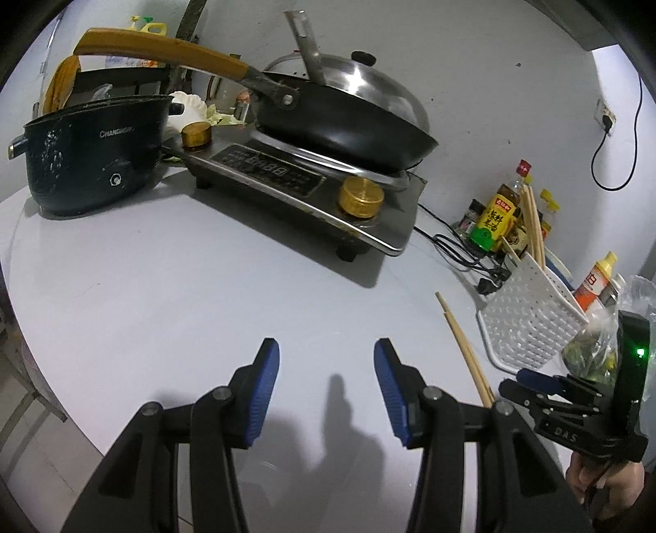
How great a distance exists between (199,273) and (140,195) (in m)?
0.181

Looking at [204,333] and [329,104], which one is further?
[329,104]

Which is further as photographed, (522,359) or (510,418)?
(522,359)

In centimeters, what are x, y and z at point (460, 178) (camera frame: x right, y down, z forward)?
(35.3, -26.4, 55.0)

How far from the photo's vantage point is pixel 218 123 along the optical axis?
0.422m

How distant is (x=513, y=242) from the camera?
1.661 ft

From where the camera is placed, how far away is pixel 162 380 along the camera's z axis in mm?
122

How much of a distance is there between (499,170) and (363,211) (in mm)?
555

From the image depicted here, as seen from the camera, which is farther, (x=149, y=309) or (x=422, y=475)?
(x=149, y=309)

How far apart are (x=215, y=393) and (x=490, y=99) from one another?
0.747m

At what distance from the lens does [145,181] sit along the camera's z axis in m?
0.254

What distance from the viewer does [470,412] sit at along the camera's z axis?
0.069 meters

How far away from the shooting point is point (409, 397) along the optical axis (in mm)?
76

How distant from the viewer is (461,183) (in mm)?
554

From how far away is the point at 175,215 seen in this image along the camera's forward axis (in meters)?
0.249

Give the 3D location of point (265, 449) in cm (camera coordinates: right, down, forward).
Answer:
(-3.4, 9.6, 11.6)

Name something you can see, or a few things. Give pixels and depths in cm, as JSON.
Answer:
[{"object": "counter", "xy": [172, 312], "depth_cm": 16.1}]

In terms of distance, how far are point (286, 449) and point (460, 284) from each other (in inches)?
13.77
